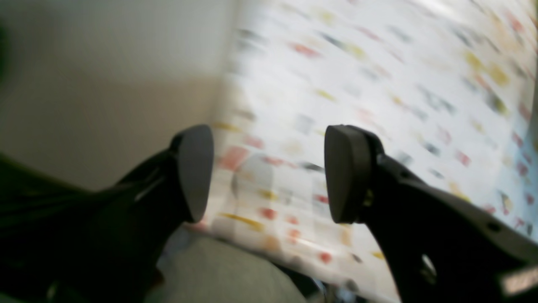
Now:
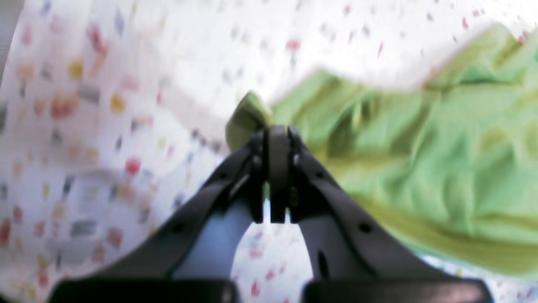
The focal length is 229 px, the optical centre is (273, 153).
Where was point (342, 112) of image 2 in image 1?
out of view
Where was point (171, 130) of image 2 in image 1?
[399, 84]
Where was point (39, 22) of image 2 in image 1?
out of view
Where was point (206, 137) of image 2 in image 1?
[431, 95]
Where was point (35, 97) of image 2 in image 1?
[285, 38]
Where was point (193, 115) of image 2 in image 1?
[422, 71]
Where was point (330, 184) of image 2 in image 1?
on the gripper
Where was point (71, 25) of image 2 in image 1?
out of view
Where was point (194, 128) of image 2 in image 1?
[422, 84]
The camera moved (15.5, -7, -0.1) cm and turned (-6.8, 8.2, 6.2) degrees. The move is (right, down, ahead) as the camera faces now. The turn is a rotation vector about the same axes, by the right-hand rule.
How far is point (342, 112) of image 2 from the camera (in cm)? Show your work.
Same point in image 1: out of view, so can't triangulate
Depth by eye ≈ 19.4 cm
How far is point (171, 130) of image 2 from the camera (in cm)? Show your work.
Same point in image 1: (399, 84)
Lens distortion: small
With the camera's turn undone = (399, 84) rotated by (6.8, -8.2, -6.2) degrees = (355, 47)
Parallax in x = 355 - 171 = 184 px
Pixels from centre = 355 - 273 = 82 px
Depth = (focal length * move right - pixels from centre * move ahead) / parallax = (229 * 15.5 - 82 * (-0.1)) / 184 = (3549.5 - (-8.2)) / 184 = 3557.7 / 184 = 19.3 cm
